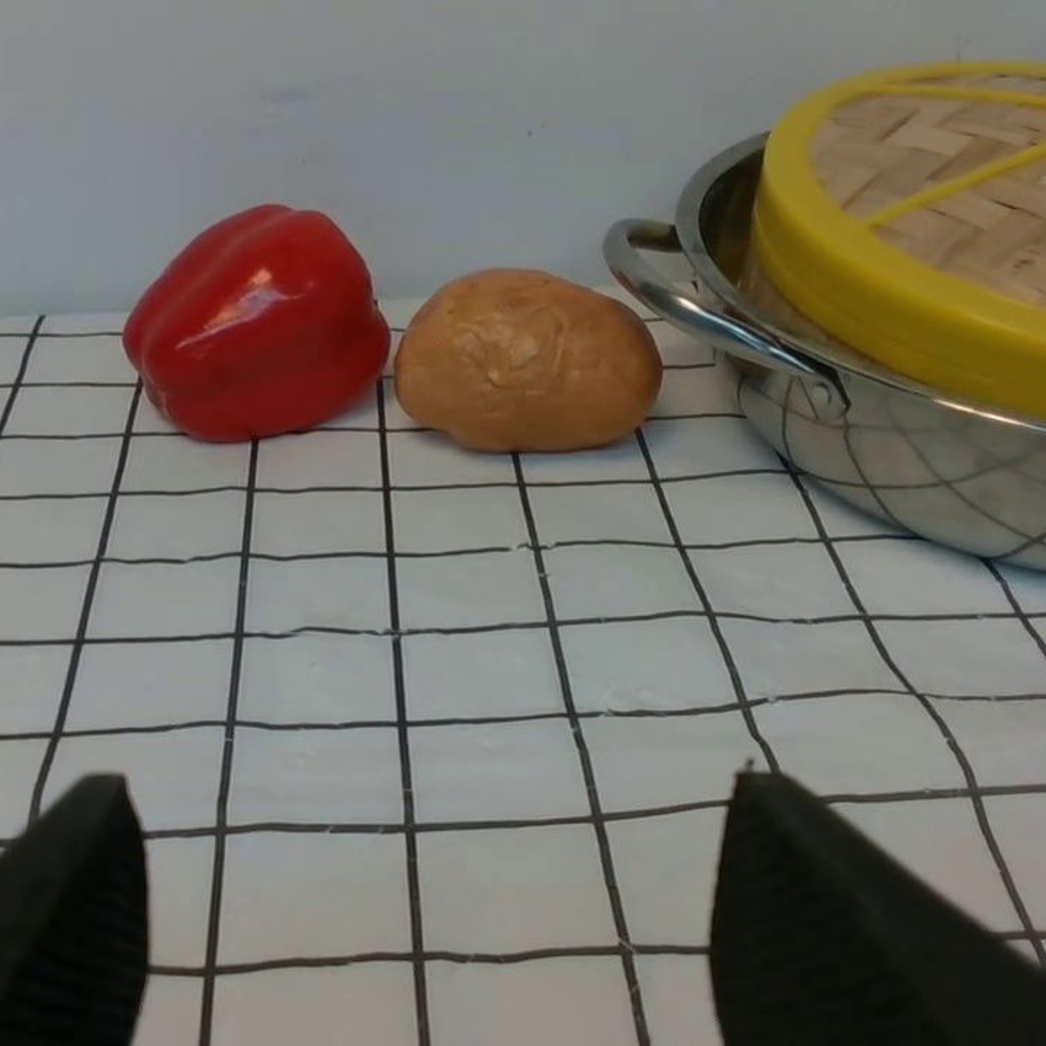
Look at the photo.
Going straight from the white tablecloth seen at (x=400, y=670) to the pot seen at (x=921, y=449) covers 17.3cm.
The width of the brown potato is 6.2cm.
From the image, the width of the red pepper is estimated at 8.9cm.
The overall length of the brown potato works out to 9.2cm.
